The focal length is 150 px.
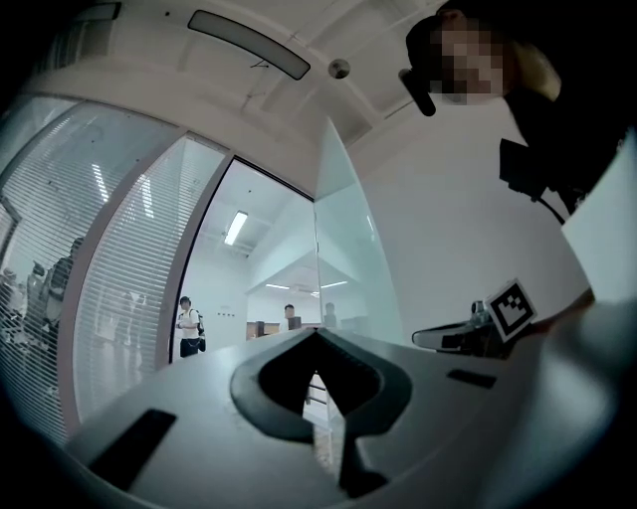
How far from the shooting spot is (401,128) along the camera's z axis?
131.6 centimetres

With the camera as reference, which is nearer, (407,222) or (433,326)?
(433,326)

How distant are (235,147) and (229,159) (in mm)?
179

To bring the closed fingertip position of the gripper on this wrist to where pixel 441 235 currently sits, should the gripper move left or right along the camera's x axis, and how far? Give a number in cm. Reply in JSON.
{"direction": "right", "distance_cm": 78.0}

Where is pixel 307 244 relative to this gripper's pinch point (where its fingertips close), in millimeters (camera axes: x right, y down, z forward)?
(-168, -203, 2081)

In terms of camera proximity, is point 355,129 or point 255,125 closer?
point 255,125

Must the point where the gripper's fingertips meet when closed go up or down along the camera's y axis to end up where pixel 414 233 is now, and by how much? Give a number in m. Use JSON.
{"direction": "up", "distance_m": 0.202}

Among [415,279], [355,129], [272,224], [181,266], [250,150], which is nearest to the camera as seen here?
[181,266]

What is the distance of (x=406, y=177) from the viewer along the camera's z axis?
42.44 inches

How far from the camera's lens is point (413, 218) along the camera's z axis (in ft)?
3.183

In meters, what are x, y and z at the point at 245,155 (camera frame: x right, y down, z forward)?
(-0.589, -0.804, 1.021)

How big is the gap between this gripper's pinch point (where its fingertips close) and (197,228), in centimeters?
83.0

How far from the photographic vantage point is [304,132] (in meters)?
1.945

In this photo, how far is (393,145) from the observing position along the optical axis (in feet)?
4.413

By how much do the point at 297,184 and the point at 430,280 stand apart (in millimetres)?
1325

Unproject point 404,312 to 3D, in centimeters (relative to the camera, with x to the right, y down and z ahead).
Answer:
(55.9, 37.9, 85.6)

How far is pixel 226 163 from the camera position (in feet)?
2.893

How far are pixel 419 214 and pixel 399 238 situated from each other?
22.8 cm

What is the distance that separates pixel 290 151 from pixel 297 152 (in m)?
0.135

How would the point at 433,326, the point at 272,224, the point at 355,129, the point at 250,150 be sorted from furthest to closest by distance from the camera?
the point at 272,224 > the point at 355,129 > the point at 250,150 > the point at 433,326

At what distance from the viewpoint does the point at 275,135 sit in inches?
57.14

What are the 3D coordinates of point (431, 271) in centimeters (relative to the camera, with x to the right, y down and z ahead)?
(70.3, 11.0, 79.9)

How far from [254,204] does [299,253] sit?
1.524m

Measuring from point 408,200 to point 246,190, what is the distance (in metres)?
2.639

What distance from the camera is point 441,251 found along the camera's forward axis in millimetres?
779

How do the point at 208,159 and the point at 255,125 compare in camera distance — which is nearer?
the point at 208,159

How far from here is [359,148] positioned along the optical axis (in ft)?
5.641
